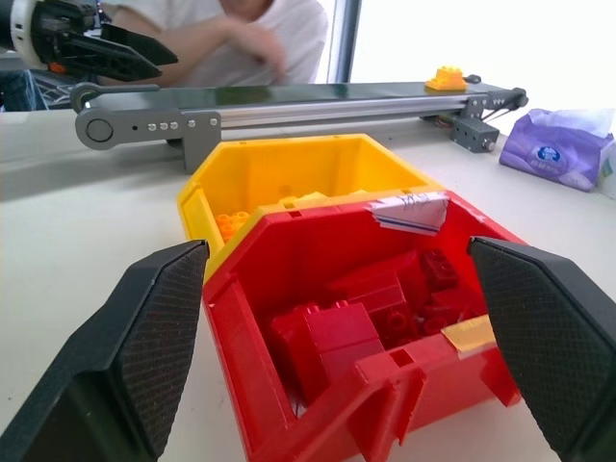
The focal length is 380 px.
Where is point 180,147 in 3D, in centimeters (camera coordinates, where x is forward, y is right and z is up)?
(48.4, -15.7, 10.6)

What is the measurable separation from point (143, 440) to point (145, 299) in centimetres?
2.3

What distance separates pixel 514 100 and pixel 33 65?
0.706 m

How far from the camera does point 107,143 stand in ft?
1.214

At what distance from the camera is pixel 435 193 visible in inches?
9.87

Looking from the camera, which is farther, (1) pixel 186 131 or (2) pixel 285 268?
(1) pixel 186 131

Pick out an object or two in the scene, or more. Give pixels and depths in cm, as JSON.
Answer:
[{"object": "red bin", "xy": [318, 279], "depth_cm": 23.2}]

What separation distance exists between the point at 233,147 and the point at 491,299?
24.2 cm

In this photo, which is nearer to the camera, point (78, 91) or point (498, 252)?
point (498, 252)

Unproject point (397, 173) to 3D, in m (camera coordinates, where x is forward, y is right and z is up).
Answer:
(0.305, 0.075, 0.046)

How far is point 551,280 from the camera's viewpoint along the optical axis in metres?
0.071

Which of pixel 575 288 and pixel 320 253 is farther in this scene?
pixel 320 253

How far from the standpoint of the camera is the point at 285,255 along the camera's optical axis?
0.214 meters

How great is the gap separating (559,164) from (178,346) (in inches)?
22.11

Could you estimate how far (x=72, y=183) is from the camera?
0.392 metres

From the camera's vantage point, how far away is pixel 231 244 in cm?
21.6

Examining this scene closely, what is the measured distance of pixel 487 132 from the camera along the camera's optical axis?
57.2cm

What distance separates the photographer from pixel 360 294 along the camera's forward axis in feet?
0.673
